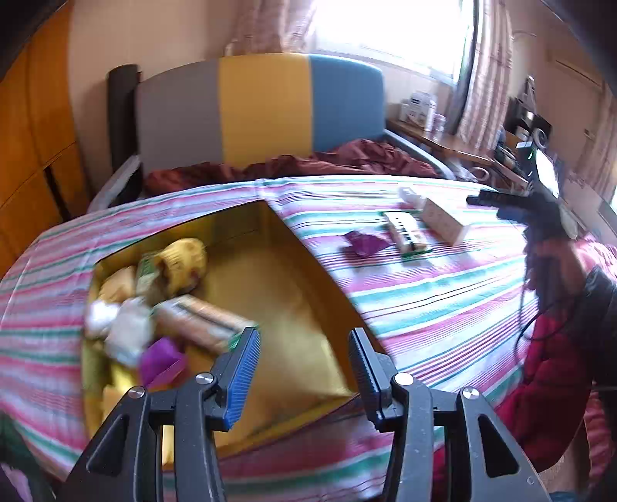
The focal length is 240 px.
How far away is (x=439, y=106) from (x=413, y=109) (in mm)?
396

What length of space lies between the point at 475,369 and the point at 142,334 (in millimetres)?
376

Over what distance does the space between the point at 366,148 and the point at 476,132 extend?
1.318 metres

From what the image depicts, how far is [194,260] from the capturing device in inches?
10.43

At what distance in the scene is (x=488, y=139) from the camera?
1.174 metres

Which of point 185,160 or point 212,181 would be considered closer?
point 212,181

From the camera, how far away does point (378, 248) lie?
324 mm

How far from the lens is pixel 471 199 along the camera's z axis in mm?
271

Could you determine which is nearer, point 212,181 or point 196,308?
point 196,308

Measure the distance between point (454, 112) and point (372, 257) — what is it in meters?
1.750

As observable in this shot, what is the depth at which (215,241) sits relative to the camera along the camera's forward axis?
33.4 centimetres

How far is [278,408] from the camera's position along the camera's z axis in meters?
0.193

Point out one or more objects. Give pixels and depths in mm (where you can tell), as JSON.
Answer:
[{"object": "long cracker pack", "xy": [201, 321], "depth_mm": 207}, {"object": "maroon cloth", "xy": [328, 160]}, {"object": "purple wrapper", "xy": [364, 241], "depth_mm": 316}, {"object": "green-edged pack", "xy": [405, 236], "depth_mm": 345}, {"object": "gold tin", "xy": [309, 294], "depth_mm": 283}]

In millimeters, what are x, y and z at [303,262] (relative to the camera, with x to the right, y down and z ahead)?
(0, -8, 280)

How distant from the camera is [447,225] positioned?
14.67 inches

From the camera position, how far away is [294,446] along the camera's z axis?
0.168 meters

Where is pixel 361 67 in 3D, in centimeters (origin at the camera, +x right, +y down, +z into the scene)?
(26.5, -92.1, 77.5)

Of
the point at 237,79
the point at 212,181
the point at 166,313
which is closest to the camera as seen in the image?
the point at 166,313
